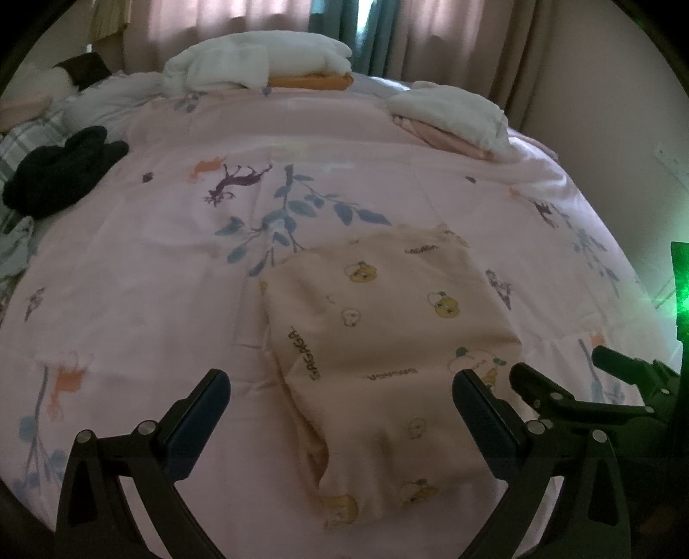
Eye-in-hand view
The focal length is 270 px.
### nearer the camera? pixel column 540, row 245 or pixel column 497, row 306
pixel column 497, row 306

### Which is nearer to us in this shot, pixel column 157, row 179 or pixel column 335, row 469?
pixel column 335, row 469

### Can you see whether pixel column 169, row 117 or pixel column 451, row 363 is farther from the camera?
pixel column 169, row 117

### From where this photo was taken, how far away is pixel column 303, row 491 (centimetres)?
roughly 12.3 centimeters

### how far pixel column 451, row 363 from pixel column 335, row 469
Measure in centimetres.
roughly 10.6 centimeters

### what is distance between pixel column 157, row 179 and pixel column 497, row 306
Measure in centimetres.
roughly 49.0 centimeters

